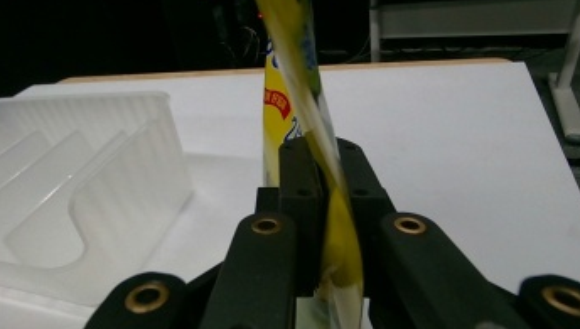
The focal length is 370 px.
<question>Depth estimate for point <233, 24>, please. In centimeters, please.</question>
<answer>Roughly 189 centimeters.</answer>
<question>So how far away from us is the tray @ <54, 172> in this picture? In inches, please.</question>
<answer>12 inches, roughly.</answer>
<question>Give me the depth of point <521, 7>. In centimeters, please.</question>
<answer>Estimated at 142 centimeters.</answer>
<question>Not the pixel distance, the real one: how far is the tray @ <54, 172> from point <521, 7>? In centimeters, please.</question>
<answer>About 169 centimeters, straight-line.</answer>
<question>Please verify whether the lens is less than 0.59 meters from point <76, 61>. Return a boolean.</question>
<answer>False</answer>
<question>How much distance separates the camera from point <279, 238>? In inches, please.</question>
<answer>Approximately 3 inches.</answer>
